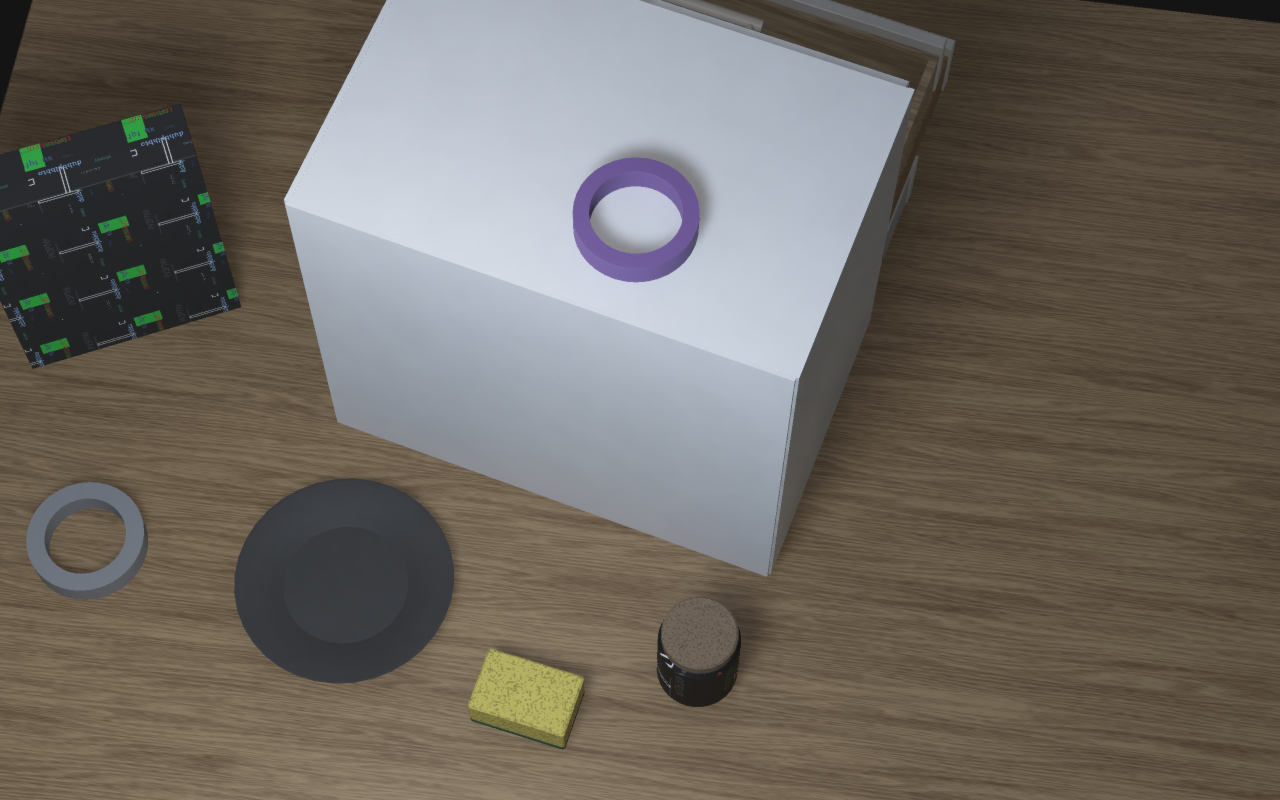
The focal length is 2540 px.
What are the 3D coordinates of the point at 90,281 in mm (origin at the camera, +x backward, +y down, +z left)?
(-2367, -111, 513)

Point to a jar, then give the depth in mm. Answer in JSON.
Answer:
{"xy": [698, 652], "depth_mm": 2244}

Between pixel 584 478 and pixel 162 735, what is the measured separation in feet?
1.48

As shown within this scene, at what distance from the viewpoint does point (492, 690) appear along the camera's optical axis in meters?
2.29

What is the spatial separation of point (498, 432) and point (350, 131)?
0.35 metres

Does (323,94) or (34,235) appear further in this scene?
(323,94)

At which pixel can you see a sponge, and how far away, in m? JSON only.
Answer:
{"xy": [526, 698], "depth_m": 2.290}

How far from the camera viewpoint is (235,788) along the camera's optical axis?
2.29m

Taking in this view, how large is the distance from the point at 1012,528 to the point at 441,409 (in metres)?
0.55

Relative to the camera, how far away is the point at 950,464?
2437 mm

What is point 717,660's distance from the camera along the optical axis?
2.24 meters

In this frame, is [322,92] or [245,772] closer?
[245,772]

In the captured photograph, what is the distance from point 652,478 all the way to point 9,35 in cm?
163.3

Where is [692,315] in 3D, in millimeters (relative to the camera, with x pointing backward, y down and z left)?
(-2029, -68, -42)

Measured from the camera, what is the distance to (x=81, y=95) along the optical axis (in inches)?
102.72

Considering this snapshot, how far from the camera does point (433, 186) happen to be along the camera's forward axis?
207.9 cm

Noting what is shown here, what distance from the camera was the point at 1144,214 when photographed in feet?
8.39

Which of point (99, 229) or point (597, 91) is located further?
point (99, 229)

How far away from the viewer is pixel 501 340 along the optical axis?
2145 millimetres
